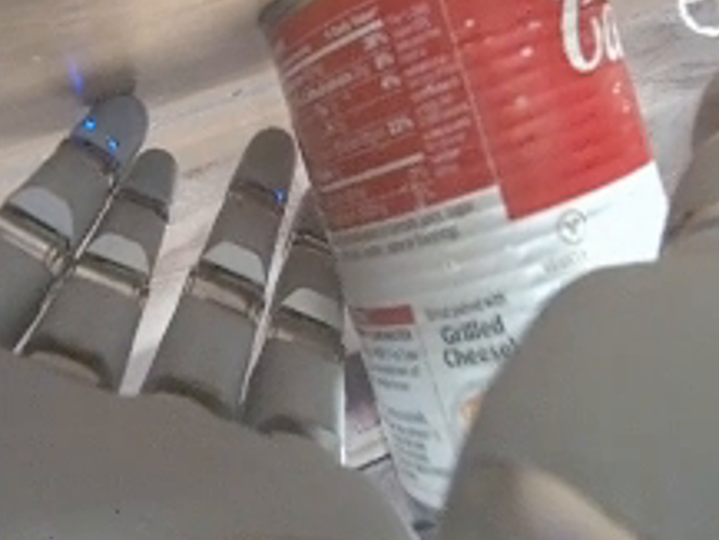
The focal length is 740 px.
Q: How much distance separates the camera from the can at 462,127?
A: approximately 12.9 cm
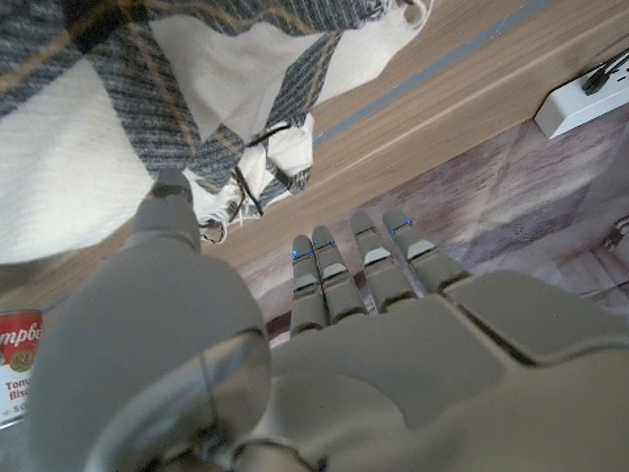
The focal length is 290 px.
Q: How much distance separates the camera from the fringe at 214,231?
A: approximately 42.6 cm
